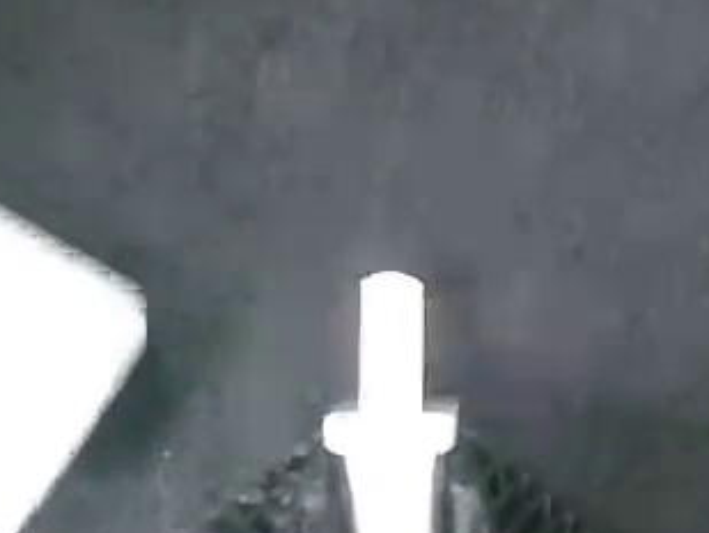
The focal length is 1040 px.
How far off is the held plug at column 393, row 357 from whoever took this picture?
12.6 centimetres

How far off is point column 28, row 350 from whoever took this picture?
11.6 centimetres

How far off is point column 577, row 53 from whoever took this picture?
11.8 centimetres

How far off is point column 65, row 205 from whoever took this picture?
12.8 centimetres

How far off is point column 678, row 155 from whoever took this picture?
12.0 centimetres

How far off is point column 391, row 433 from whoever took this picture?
12.2 centimetres

